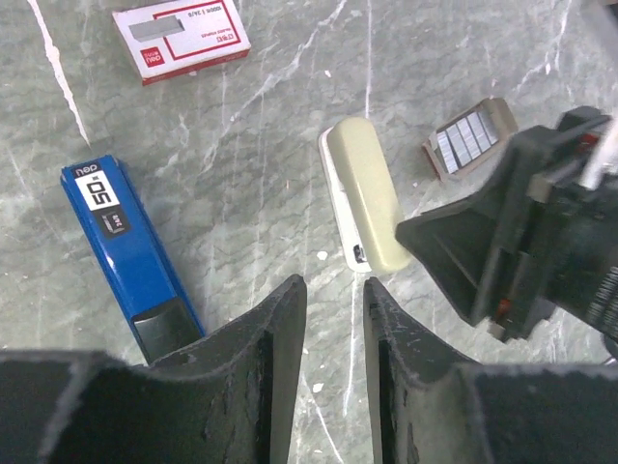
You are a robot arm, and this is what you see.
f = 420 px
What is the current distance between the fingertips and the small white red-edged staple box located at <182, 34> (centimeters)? 18.8
